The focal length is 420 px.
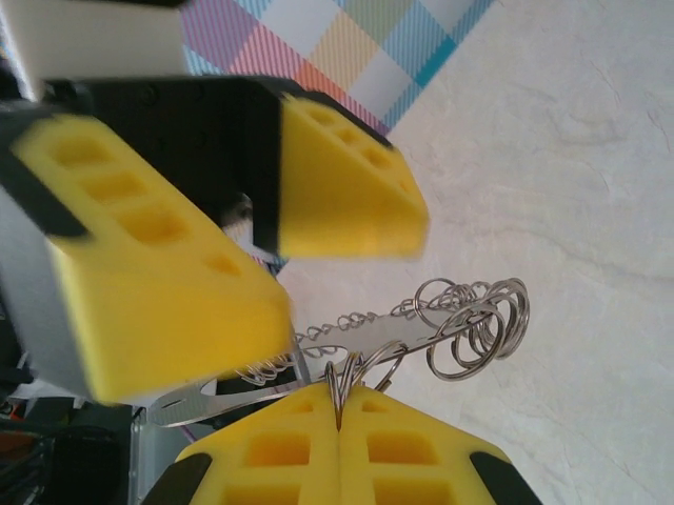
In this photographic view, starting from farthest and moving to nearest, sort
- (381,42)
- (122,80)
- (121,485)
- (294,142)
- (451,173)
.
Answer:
(121,485)
(381,42)
(451,173)
(294,142)
(122,80)

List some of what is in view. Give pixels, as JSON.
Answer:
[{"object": "keyring", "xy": [421, 321]}]

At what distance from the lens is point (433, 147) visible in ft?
1.929

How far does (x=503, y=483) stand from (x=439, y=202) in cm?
50.9

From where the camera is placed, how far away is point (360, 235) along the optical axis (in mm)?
135

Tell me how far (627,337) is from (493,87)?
1.174ft

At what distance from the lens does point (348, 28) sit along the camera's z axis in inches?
24.61

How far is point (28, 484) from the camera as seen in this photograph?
2364 mm

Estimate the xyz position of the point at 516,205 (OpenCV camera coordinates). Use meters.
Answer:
(0.204, -0.053, 0.455)

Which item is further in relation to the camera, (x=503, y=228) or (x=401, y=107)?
(x=401, y=107)

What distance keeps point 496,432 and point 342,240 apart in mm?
332

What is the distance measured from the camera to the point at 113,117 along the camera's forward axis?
11.3 centimetres

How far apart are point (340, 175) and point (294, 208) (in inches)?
1.03

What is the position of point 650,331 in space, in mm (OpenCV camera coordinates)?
(252, 62, 324)

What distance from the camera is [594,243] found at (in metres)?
0.380

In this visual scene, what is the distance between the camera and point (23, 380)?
36.4 centimetres

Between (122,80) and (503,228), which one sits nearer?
(122,80)

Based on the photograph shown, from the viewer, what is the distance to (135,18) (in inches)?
4.72
